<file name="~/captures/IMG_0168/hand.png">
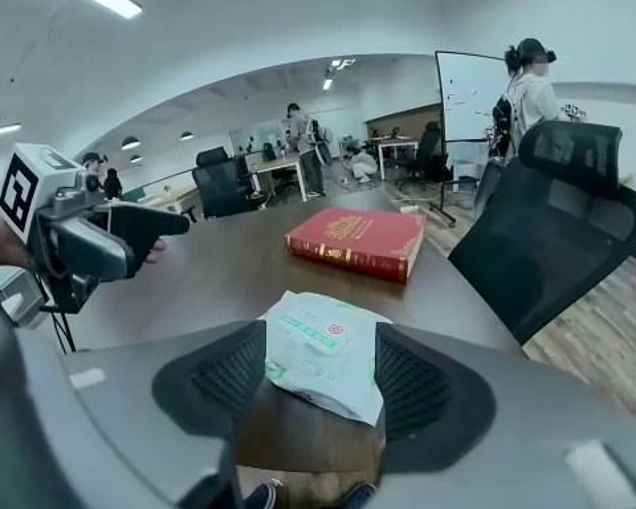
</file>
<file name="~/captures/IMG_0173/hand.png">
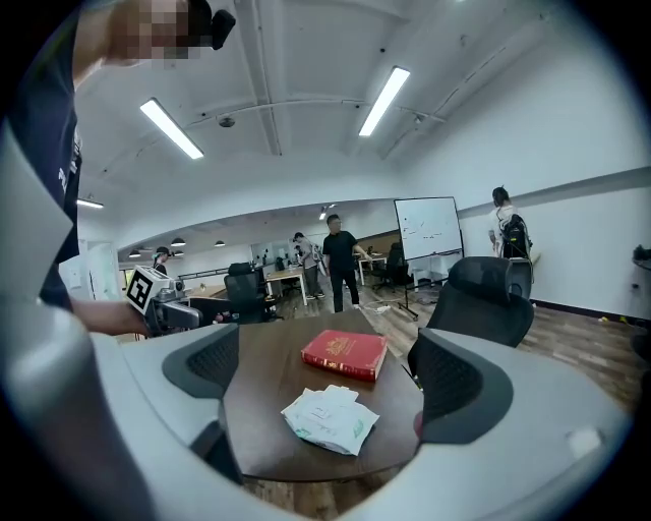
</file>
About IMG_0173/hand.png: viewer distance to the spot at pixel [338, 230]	7.9 feet
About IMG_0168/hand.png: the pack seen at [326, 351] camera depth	0.7 feet
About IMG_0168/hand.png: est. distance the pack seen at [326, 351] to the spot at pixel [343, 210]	1.3 feet
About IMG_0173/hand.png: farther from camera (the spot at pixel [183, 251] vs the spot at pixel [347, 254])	The spot at pixel [183, 251]
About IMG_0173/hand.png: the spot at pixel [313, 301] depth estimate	11.7 feet
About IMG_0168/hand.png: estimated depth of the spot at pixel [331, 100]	13.9 feet
